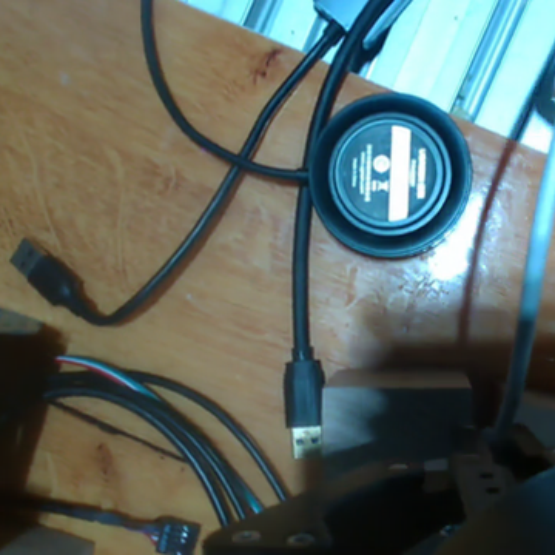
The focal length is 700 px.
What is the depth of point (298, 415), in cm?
26.5
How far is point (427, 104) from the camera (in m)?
0.25
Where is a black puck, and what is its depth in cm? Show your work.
Location: (390, 162)
Edge pixels: (390, 94), (390, 256)
Size in pixels = 256 − 94 = 162 px
True size ≈ 5.8 cm
Distance from the camera = focal length × true size / size in pixels = 700 × 5.8 / 162 = 25.1 cm
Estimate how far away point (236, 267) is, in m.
0.28
